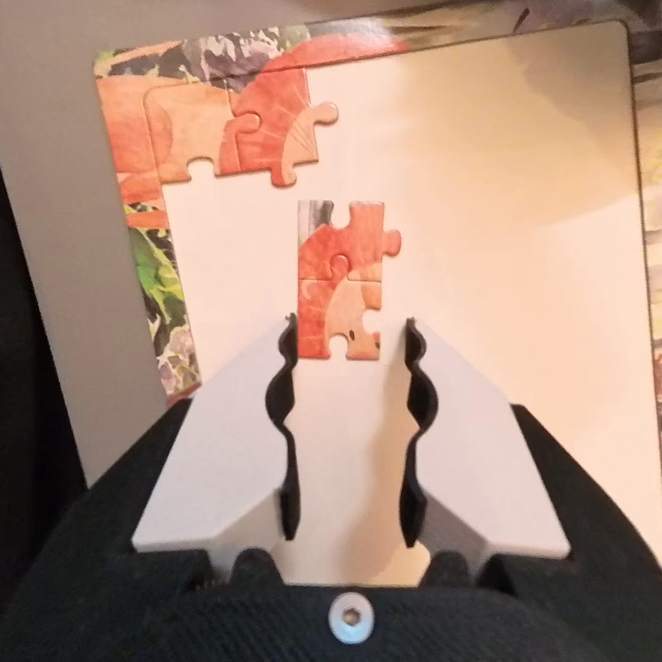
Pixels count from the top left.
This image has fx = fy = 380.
What's the camera's distance to the point at (238, 325)? Tell me briefly.
Relative to the camera, the point at (238, 325) sits at a depth of 15.9 centimetres.
What is the distance between the camera and the point at (516, 479)? Tell me briefly.
The distance between the lens and the point at (516, 479) is 6.9 centimetres.
How much distance separates the camera from the point at (23, 251)? Tell me briefly.
Looking through the camera, the point at (23, 251) is about 16.7 centimetres away.
distance camera the point at (595, 24)
Tell me briefly.
Measured from the camera, the point at (595, 24) is 14.9 centimetres away.
How far back from the lens is the point at (429, 69)? Tell me briefly.
The distance from the camera to the point at (429, 69) is 15.3 centimetres.
I'd like the distance from the camera to the point at (6, 522). Tell me briefly.
Along the camera's viewing axis, the point at (6, 522) is 14.1 centimetres out.
Estimate how far from the lens the point at (241, 225) is. Tell me briefly.
Along the camera's viewing axis, the point at (241, 225) is 15.9 centimetres out.
